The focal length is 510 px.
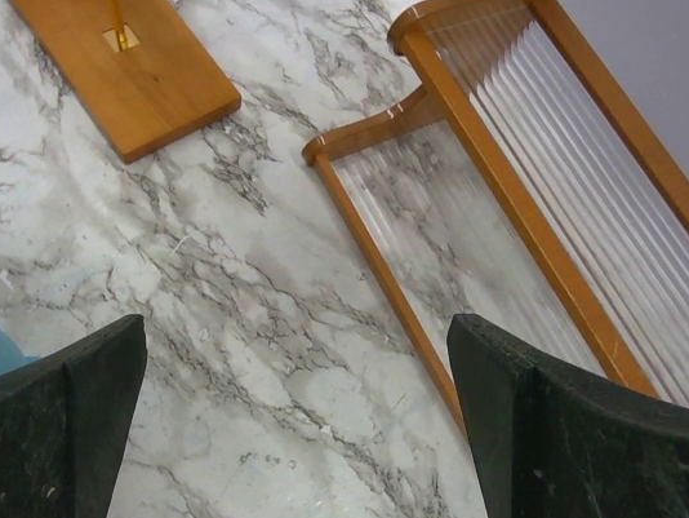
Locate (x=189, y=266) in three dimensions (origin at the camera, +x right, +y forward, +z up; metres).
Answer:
(-0.129, 0.416, -0.006)

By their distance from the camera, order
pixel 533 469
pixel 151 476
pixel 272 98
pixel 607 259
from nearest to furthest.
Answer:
1. pixel 533 469
2. pixel 151 476
3. pixel 272 98
4. pixel 607 259

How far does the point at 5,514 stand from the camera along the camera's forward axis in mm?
78

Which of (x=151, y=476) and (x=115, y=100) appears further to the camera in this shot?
(x=115, y=100)

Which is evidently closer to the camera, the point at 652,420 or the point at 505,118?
the point at 652,420

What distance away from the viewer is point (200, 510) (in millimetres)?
359

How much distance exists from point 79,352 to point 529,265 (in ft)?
1.507

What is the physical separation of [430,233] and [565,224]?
0.502 ft

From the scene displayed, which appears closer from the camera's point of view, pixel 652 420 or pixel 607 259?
pixel 652 420

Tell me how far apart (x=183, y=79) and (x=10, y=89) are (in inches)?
5.87

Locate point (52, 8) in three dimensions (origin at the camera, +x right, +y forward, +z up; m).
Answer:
(-0.263, 0.442, 0.225)

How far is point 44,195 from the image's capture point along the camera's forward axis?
0.405m

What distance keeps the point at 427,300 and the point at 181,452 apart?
0.240 meters

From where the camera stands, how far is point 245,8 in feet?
1.711

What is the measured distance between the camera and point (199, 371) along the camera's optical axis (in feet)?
1.282

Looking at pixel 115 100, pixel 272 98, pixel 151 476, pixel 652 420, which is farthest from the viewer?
pixel 272 98

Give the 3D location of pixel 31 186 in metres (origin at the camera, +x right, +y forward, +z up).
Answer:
(-0.258, 0.404, 0.060)

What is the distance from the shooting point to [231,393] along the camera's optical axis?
391mm

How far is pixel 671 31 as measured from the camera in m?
0.470

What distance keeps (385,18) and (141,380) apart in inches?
20.82

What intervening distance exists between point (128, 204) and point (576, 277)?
0.345m

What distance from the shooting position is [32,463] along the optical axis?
86 millimetres

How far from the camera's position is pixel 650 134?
0.370 metres
